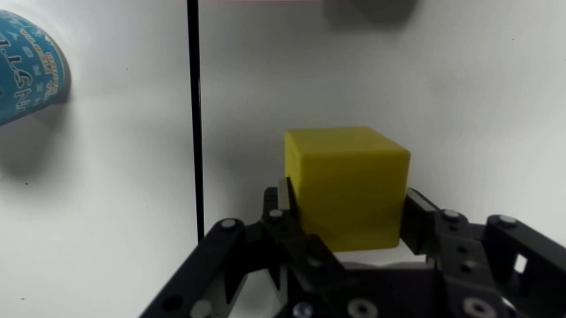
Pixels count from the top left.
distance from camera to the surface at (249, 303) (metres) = 0.32
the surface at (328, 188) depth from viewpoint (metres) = 0.14
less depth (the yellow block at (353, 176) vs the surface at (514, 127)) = yellow block at (353, 176)
